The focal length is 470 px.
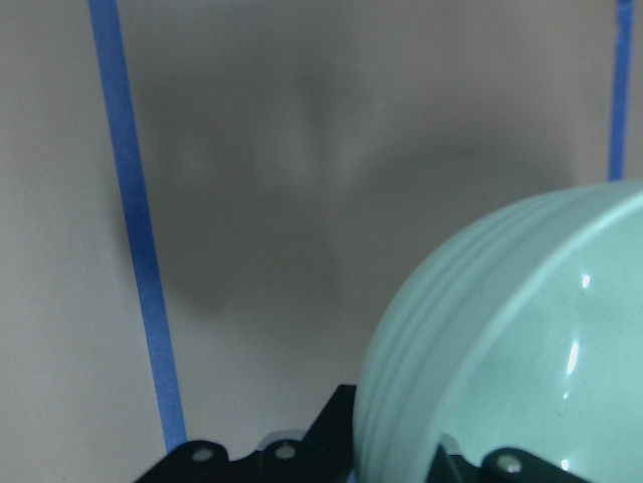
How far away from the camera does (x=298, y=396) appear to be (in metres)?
0.22

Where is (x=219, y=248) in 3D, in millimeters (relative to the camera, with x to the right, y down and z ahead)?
(-47, 3, 202)

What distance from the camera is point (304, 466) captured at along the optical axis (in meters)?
0.10

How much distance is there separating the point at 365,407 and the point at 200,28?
5.99 inches

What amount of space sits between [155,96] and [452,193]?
0.14 meters

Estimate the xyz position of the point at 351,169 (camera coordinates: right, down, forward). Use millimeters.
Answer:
(9, -31, 208)

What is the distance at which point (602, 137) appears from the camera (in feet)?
0.77

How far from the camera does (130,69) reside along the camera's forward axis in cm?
18.0

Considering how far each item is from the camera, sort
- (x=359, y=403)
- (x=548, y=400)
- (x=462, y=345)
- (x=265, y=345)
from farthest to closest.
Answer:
(x=265, y=345)
(x=548, y=400)
(x=359, y=403)
(x=462, y=345)

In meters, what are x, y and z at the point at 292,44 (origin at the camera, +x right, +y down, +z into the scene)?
(-0.015, -0.080, 0.192)

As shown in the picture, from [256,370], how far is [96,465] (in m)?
0.08

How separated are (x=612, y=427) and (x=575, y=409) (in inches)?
0.63

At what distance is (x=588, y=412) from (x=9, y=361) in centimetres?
23.5

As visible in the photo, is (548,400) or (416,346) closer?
(416,346)

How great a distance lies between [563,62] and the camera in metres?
0.22

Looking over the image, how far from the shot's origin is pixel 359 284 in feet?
0.72

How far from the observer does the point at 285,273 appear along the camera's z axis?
0.691ft

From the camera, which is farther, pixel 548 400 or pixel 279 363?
pixel 279 363

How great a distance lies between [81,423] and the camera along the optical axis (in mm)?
203

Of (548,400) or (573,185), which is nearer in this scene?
(548,400)

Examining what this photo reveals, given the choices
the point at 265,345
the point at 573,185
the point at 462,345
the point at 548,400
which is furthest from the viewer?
the point at 573,185

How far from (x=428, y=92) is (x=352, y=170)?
49mm

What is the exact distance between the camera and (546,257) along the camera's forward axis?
0.315ft
